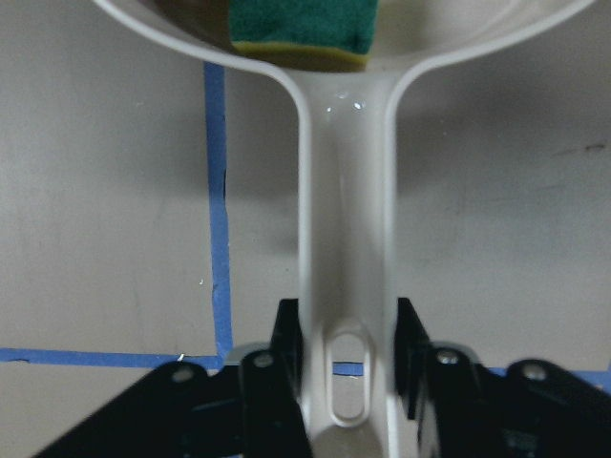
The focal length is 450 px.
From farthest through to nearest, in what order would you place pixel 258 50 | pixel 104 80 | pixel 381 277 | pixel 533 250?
pixel 533 250 → pixel 104 80 → pixel 258 50 → pixel 381 277

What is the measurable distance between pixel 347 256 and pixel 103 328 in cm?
18.0

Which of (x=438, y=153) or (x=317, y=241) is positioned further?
(x=438, y=153)

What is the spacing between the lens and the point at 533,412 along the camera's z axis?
0.099 meters

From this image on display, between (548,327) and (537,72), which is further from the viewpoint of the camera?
(548,327)

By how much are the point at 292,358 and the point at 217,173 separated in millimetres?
140

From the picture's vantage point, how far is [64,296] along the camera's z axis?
10.14 inches

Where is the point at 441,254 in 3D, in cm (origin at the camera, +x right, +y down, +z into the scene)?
(7.2, 1.6, 25.1)

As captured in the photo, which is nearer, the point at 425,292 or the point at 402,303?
the point at 402,303

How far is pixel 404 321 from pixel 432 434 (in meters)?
0.051

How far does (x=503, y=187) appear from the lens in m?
0.240

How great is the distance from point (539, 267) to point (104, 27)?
0.262 meters

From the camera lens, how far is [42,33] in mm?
215

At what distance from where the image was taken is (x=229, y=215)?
24.4 cm

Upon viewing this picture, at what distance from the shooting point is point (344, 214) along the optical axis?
0.157 metres

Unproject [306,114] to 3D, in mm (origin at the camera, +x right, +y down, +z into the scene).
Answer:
(-2, -36, 145)

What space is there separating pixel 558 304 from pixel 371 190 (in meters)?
0.174

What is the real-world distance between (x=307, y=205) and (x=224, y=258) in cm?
11.5

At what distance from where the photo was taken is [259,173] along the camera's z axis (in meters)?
0.237

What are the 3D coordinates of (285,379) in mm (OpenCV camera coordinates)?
(-6, 34, 99)

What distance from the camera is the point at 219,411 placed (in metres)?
0.101

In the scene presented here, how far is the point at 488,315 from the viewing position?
26.3cm

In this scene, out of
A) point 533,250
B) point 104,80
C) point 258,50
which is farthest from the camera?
point 533,250
